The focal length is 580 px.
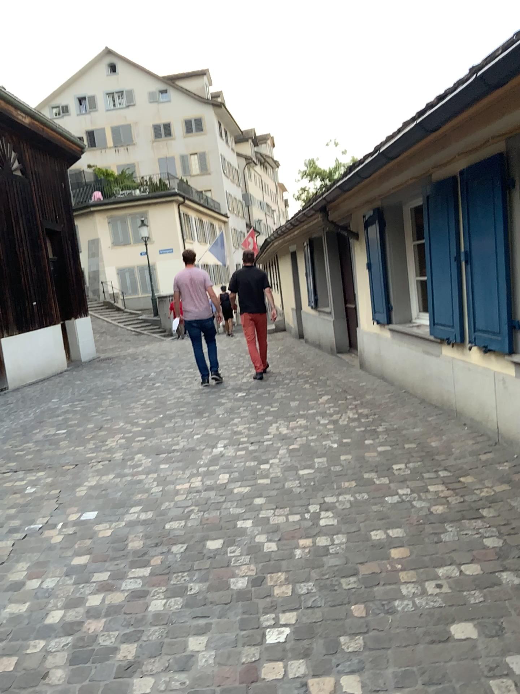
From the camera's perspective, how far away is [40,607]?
8.67ft

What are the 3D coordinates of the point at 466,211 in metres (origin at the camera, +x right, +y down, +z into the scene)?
(1.44, -0.94, 4.07)

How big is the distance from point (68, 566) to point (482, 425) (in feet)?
9.79

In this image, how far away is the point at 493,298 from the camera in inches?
152

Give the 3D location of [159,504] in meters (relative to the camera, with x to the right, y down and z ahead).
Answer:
(-0.64, 1.01, 3.66)

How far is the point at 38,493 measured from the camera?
4.11 m

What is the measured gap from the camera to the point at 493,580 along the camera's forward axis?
2.44 meters

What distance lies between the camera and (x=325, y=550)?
112 inches

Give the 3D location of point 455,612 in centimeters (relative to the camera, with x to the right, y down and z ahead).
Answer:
(76, 104, 225)

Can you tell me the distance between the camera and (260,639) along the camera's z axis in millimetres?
2240

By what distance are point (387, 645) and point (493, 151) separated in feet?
9.27

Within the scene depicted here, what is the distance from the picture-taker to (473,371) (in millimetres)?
4398

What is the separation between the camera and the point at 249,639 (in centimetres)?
225

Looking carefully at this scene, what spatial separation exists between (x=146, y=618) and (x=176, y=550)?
57cm

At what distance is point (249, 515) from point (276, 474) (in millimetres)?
625

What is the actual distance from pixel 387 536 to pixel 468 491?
0.70 m

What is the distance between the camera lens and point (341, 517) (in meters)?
3.16

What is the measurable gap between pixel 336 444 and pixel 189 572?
1914 millimetres
